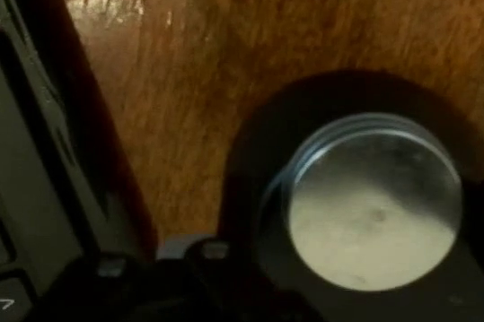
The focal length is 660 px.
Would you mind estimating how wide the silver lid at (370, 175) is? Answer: The silver lid at (370, 175): about 43 mm.
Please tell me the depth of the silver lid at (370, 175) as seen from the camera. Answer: Maybe 155 mm.
